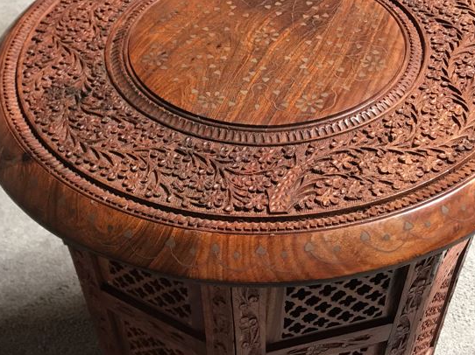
Question: hey which is further back, the table leg located at column 109, row 343 or the round table top located at column 269, row 107
Answer: I think the table leg.

Question: Estimate the depth separation of pixel column 31, row 36 relative to pixel column 324, row 265. (Unit: mm) A rough figure will do.
Answer: It's 207 millimetres farther away.

Question: Which is nearer to us in this shot, pixel column 176, row 265 or the circular center panel located at column 266, row 47?
Answer: Pixel column 176, row 265 is in front.

